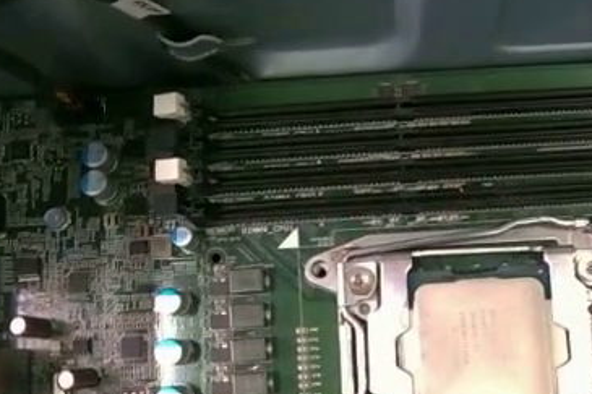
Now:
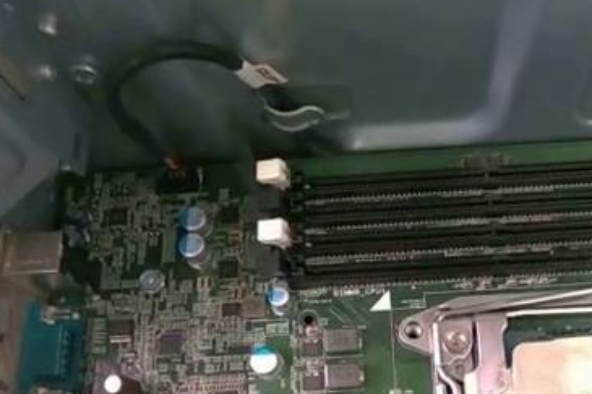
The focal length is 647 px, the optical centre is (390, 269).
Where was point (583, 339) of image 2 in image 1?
[486, 280]
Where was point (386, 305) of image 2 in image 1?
[294, 243]
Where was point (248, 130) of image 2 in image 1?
[148, 57]
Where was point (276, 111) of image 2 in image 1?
[169, 40]
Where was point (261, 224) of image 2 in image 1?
[158, 164]
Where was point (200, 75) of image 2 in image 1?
[74, 7]
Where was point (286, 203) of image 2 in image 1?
[185, 140]
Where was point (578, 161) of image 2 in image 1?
[497, 90]
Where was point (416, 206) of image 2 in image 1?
[326, 139]
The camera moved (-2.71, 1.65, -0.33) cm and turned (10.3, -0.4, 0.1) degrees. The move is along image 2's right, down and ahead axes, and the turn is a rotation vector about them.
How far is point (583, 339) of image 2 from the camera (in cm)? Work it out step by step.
Same point in image 1: (486, 280)
Lens distortion: small
Without the rotation = (486, 280) rotated by (-10.3, 0.4, -0.1) degrees = (493, 398)
Disparity in x = 493 − 583 = -90 px
Pixels from centre = 493 − 390 = 103 px
Depth = (focal length × move right − pixels from centre × move ahead) / disparity = (647 × (-2.71) − 103 × (-0.33)) / (-90) = (-1753.37 − (-33.99)) / (-90) = -1719.38 / (-90) = 19.1 cm
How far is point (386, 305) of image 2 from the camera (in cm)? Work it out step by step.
Same point in image 1: (294, 243)
Lens distortion: small
Without the rotation = (294, 243) rotated by (-10.3, 0.4, -0.1) degrees = (298, 360)
Disparity in x = 298 − 386 = -88 px
Pixels from centre = 298 − 390 = -92 px
Depth = (focal length × move right − pixels from centre × move ahead) / disparity = (647 × (-2.71) − (-92) × (-0.33)) / (-88) = (-1753.37 − 30.36) / (-88) = -1783.73 / (-88) = 20.3 cm
